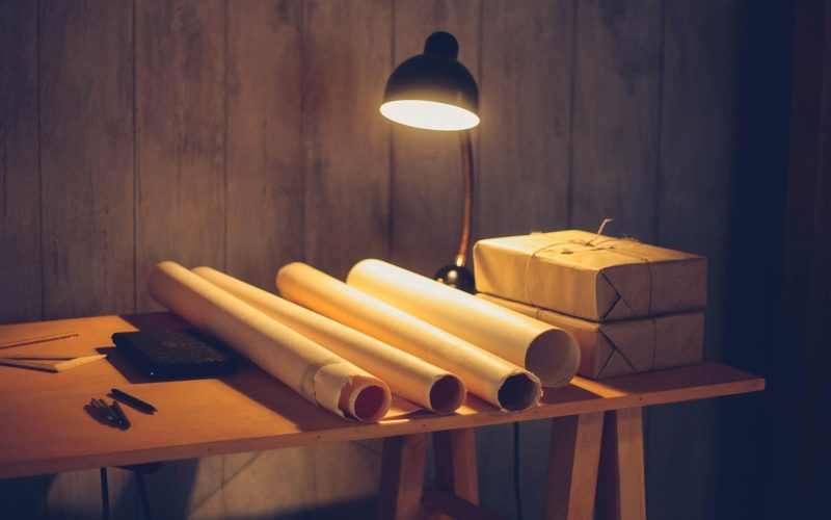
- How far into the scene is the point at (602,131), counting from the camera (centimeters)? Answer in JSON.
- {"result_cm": 291.8}
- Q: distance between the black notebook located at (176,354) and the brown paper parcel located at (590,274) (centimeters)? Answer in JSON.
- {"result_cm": 62.1}
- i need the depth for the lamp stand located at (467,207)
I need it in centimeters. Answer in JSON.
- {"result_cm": 252.7}
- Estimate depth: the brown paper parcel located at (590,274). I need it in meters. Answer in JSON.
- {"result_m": 2.113}
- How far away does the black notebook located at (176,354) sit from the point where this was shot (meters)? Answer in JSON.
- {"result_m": 2.101}
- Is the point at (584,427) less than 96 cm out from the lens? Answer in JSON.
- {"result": false}
